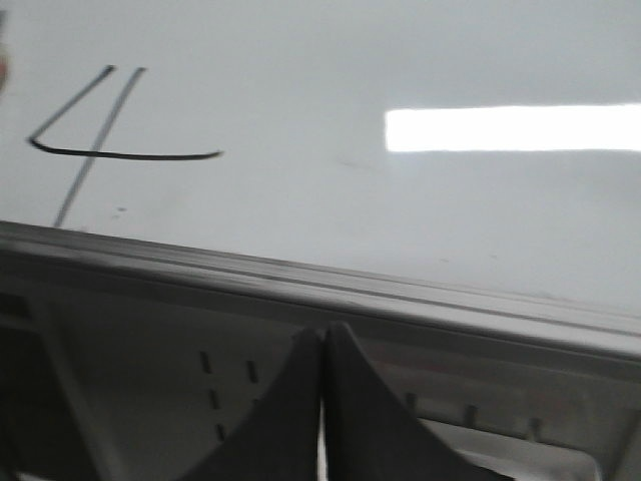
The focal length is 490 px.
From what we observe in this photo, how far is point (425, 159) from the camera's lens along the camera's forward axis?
0.255 metres

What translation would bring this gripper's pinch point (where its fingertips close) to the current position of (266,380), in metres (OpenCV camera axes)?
(-0.044, 0.080, 0.249)

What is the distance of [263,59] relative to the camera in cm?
29.8

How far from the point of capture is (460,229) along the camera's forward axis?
240mm

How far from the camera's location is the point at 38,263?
0.291 m

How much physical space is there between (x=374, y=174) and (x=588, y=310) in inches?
4.65

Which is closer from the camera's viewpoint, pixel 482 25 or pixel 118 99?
pixel 482 25

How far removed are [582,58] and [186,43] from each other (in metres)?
0.231

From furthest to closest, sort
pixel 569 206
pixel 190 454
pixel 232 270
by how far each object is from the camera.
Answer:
1. pixel 190 454
2. pixel 232 270
3. pixel 569 206

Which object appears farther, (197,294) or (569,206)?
(197,294)

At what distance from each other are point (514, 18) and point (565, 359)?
0.177m

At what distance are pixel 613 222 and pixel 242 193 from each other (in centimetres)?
18.5

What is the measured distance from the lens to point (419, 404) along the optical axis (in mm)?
339

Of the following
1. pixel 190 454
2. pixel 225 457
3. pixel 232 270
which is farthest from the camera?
pixel 190 454

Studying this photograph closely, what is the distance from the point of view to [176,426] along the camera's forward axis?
433mm

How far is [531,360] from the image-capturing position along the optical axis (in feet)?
0.736

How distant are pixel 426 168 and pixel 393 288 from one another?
6.5 centimetres

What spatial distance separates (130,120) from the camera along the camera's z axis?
310 mm

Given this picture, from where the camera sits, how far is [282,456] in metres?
0.066

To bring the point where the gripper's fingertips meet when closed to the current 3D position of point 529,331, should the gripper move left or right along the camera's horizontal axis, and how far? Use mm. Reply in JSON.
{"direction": "right", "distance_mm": 90}

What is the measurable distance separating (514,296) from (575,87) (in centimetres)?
11.1

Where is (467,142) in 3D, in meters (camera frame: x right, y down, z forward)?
(0.073, -0.045, 0.253)

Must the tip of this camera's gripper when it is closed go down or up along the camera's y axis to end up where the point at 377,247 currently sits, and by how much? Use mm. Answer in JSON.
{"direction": "up", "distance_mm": 23}

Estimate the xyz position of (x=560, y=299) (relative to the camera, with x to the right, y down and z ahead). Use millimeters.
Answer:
(105, 31, 221)

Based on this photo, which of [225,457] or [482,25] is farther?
[482,25]

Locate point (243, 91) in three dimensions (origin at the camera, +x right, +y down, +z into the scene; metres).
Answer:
(-0.049, -0.083, 0.295)

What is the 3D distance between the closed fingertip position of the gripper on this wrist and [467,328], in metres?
0.126
